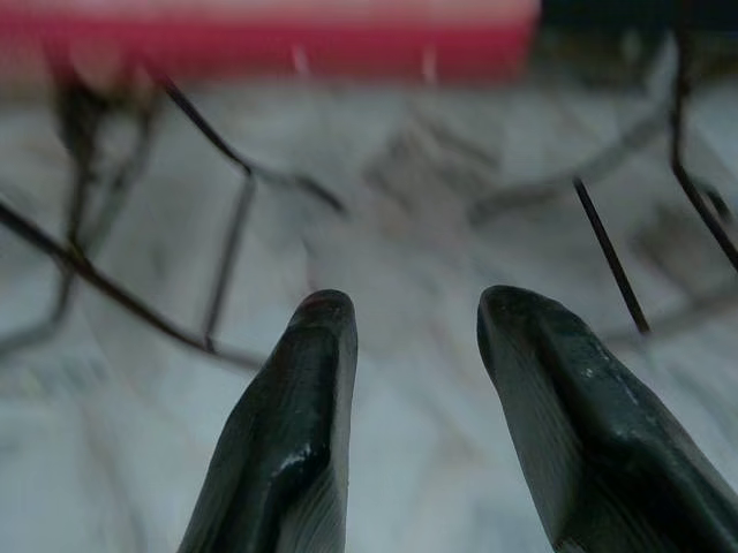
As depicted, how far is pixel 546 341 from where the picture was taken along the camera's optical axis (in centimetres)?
7.0

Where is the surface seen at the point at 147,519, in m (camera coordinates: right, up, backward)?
(-0.347, -0.386, -0.734)

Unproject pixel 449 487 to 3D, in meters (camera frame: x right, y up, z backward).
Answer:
(0.130, -0.350, -0.761)

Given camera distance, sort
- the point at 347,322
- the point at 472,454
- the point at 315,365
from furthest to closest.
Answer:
the point at 472,454, the point at 347,322, the point at 315,365

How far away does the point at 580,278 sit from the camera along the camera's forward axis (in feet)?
3.22

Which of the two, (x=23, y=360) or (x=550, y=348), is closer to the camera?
(x=550, y=348)

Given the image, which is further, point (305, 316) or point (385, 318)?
point (385, 318)

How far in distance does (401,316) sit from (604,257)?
1.554ft

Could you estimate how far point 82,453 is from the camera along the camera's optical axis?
784mm

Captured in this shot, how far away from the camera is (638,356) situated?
2.853 ft

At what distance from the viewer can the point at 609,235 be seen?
41.43 inches

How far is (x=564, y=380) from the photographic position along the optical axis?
0.06 metres

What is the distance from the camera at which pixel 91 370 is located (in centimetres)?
84.9

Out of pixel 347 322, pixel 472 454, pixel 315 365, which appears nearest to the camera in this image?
pixel 315 365

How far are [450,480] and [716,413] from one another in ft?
1.57

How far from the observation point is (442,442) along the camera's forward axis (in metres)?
0.80

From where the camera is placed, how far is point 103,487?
759mm

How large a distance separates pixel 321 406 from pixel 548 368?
0.106 feet

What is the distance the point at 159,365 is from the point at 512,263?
72.9cm

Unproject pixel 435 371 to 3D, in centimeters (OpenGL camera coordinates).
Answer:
(12.1, -18.1, -85.9)

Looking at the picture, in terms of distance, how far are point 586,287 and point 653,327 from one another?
141 mm

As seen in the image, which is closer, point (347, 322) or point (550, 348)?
point (550, 348)

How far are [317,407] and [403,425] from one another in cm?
78.9
